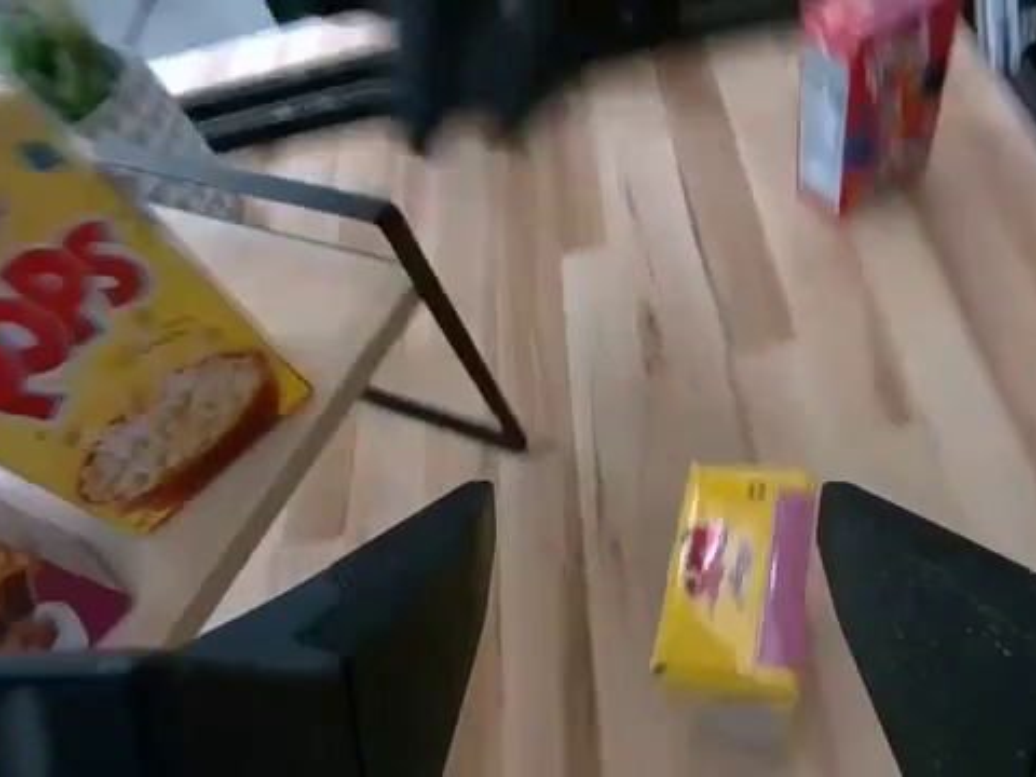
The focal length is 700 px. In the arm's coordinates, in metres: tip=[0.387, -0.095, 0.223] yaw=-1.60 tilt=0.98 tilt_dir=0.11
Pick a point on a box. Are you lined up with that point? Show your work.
Box: pixel (879, 42)
Going straight down, the gripper lands at: (736, 751)
Offset right in the picture ≈ 0.110 m
Offset up in the picture ≈ 0.298 m
Picture right, in the arm's axes = (cos(yaw), sin(yaw)) = (cos(-1.60), sin(-1.60)) = (-0.029, -1.000)
Picture up, in the arm's axes = (-sin(yaw), cos(yaw)) = (1.000, -0.029)
Move = offset right × picture right + offset up × picture up = 0.110 × (-0.029, -1.000) + 0.298 × (1.000, -0.029) = (0.295, -0.119) m
Goal = tip + move = (0.387, -0.095) + (0.295, -0.119) = (0.682, -0.214) m
Length of the move = √(0.295² + (-0.119)²) = 0.318 m
Lined up (within 0.02 m)? 0.318 ≥ 0.02, so no
